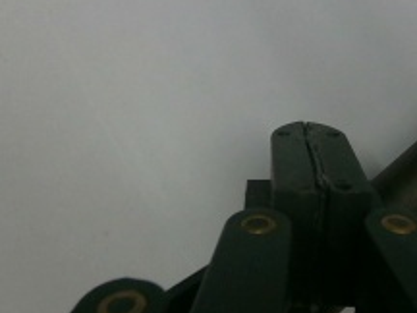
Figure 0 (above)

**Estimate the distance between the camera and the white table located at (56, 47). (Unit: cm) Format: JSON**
{"answer_cm": 13.5}

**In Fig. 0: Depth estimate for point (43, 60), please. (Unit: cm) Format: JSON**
{"answer_cm": 13.5}

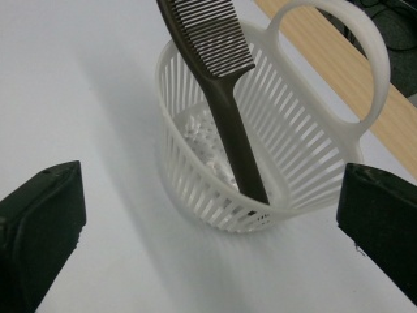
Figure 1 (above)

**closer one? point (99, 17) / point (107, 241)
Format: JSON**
{"answer": "point (107, 241)"}

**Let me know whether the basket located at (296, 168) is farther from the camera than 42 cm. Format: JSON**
{"answer": false}

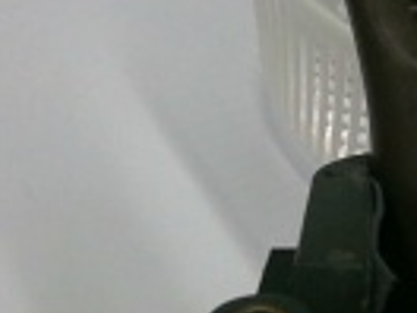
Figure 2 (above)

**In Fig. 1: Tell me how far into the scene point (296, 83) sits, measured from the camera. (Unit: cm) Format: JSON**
{"answer_cm": 20.2}

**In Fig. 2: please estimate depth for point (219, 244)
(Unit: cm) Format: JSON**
{"answer_cm": 26.4}

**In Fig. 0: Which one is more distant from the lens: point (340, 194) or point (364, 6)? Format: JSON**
{"answer": "point (364, 6)"}

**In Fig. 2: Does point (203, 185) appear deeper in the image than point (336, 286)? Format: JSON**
{"answer": true}

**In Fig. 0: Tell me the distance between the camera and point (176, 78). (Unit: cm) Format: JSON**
{"answer_cm": 12.8}

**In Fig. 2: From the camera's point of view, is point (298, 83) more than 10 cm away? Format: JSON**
{"answer": true}

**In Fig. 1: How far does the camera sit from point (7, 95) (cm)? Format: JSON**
{"answer_cm": 24.9}

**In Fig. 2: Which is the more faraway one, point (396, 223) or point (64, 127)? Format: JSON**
{"answer": "point (64, 127)"}

